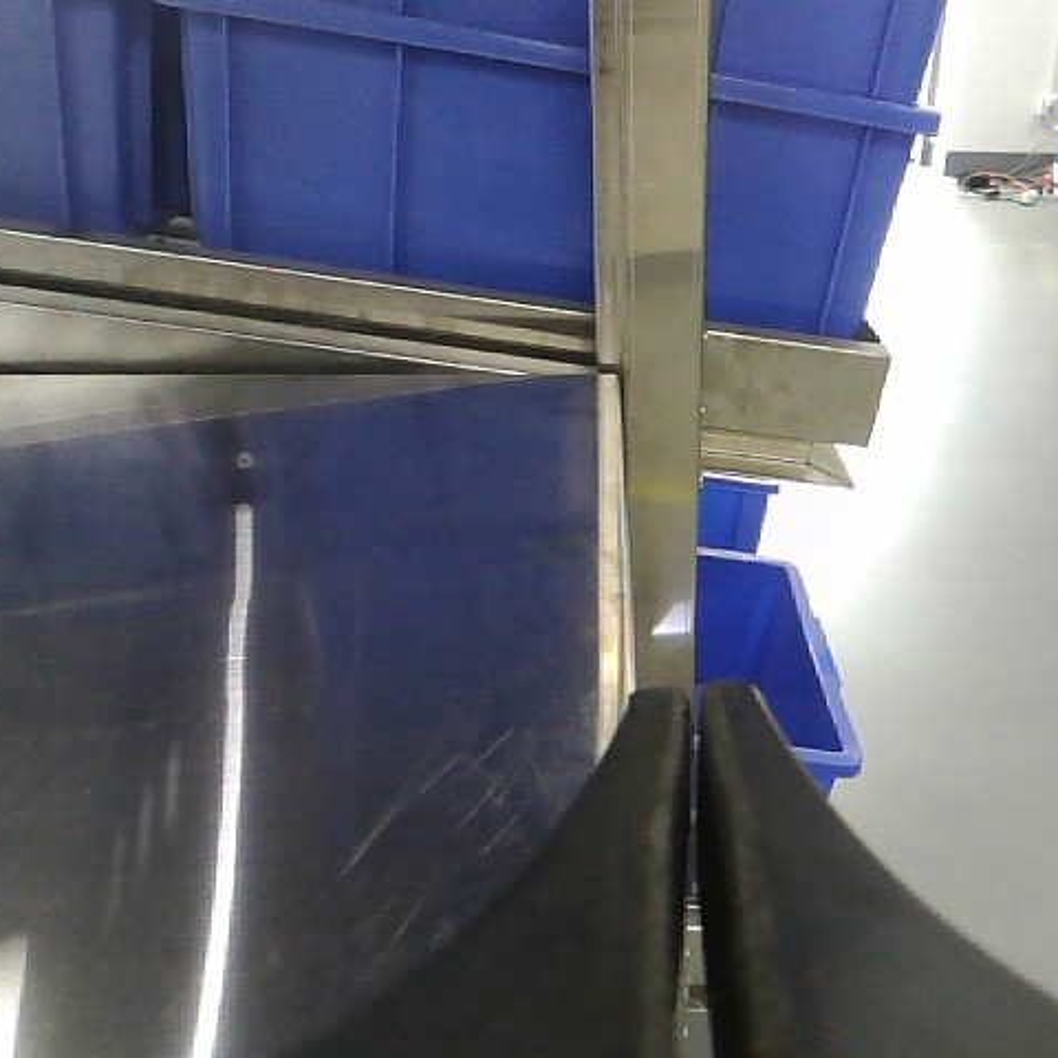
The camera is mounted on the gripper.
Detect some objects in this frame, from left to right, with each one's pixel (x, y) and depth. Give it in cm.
- blue plastic crate: [329, 133], 68.7 cm
- blue plastic crate: [757, 624], 128.8 cm

